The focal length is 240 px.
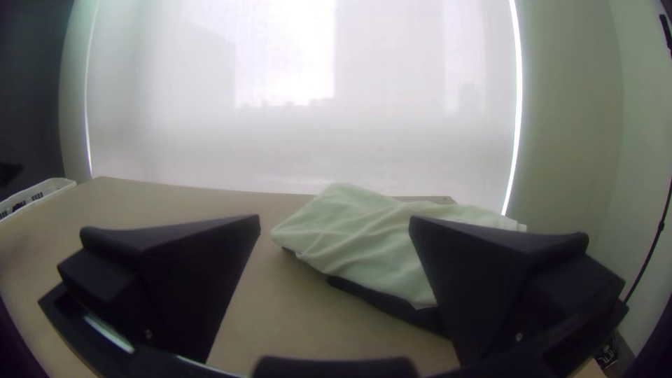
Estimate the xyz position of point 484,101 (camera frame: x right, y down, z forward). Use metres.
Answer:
(0.446, -0.177, 0.614)

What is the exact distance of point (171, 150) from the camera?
685 millimetres

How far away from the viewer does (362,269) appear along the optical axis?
23.7 centimetres

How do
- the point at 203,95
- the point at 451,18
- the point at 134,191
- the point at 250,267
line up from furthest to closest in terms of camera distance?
the point at 203,95, the point at 451,18, the point at 134,191, the point at 250,267

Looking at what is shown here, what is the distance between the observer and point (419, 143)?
0.649m

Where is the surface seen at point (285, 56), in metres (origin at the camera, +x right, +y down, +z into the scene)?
(-0.142, -0.289, 0.614)

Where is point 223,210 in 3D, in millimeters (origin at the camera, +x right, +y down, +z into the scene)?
(-234, 104, 455)

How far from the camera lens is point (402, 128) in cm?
64.2

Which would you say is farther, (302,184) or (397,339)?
(302,184)

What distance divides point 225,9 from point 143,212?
62.2 centimetres

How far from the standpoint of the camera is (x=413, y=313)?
7.74 inches

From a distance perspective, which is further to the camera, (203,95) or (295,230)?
(203,95)

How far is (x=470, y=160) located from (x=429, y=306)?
0.579 metres

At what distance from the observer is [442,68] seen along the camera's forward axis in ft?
1.978

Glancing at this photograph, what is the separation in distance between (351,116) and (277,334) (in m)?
0.550

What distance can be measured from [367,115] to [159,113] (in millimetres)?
699

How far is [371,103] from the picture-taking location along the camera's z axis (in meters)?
0.633

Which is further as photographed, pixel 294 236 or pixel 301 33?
pixel 301 33

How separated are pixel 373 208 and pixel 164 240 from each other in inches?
11.46

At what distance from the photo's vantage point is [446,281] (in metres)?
0.073

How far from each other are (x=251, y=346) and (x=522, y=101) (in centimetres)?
90.2

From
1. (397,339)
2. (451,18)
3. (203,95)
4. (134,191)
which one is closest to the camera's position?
(397,339)

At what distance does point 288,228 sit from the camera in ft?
1.042
